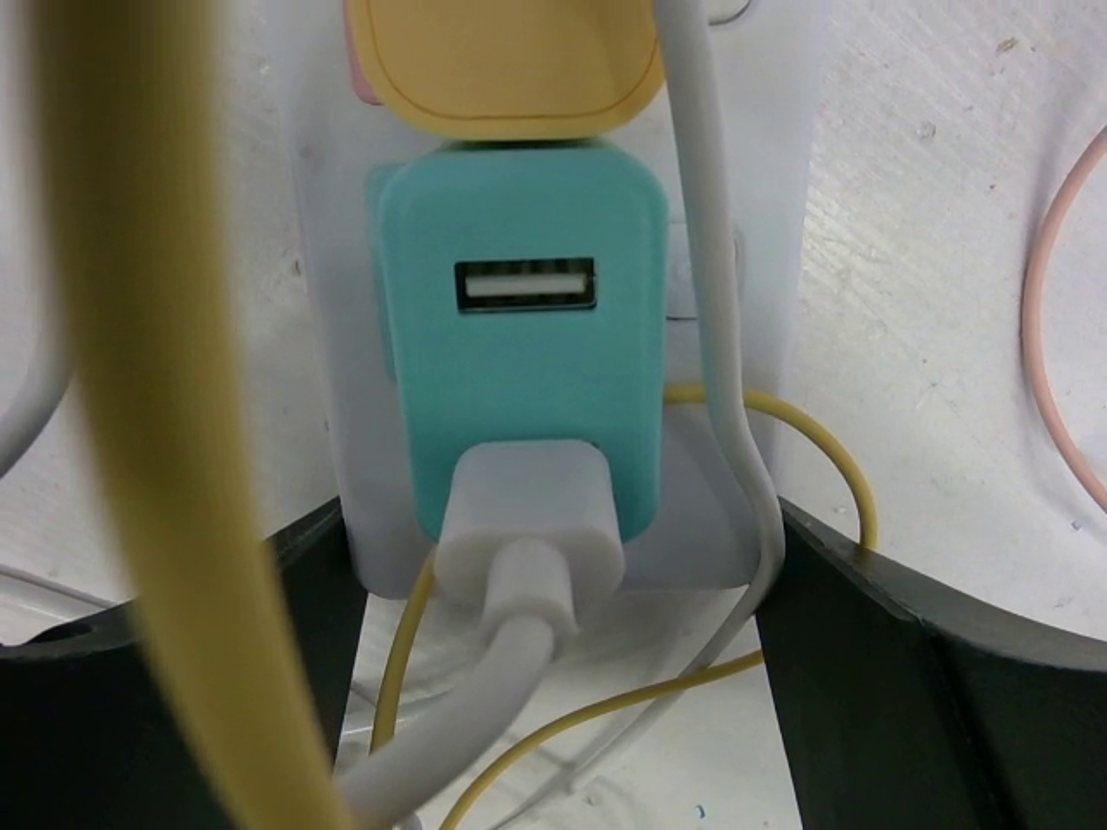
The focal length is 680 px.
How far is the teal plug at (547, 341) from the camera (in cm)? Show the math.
Physical size ≈ 3.7 cm
Opposite edges: (390, 341), (663, 341)
Size in pixels = 663 − 390 = 273 px
Distance = focal length × physical size ÷ size in pixels = 680 × 3.7 ÷ 273 = 9.2 cm
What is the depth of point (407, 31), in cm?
7.9
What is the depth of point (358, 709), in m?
0.162
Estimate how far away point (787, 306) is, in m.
0.113
